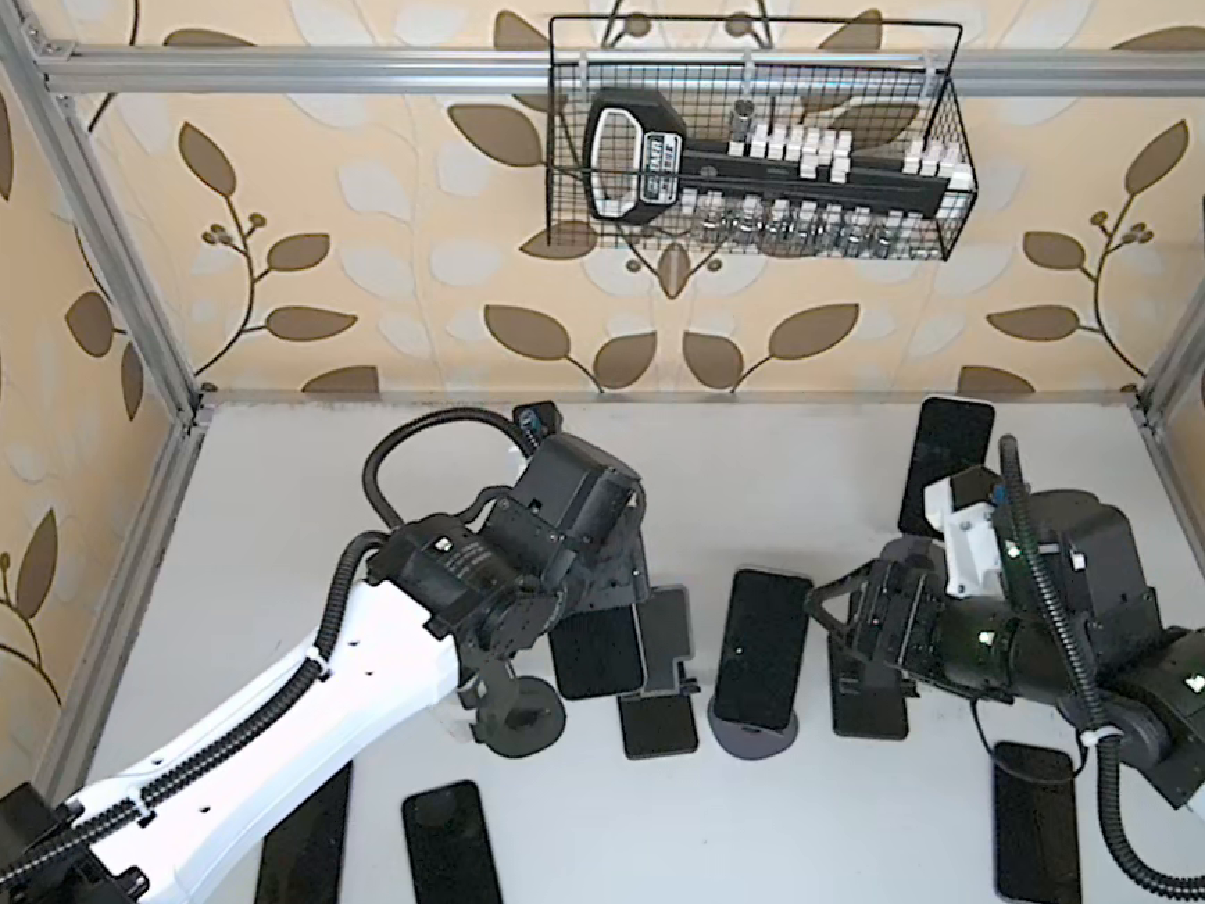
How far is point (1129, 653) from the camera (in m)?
0.551
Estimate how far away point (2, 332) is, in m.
0.918
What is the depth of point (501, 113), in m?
0.982
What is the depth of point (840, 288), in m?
1.147
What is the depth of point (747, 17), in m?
0.920
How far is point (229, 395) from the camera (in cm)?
126.4
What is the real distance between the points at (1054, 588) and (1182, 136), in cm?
69.7
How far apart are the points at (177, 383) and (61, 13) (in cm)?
42.9
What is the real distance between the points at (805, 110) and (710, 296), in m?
0.238
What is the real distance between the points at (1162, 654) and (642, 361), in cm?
78.2
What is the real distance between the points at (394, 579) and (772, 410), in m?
0.769
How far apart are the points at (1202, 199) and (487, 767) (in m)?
0.797
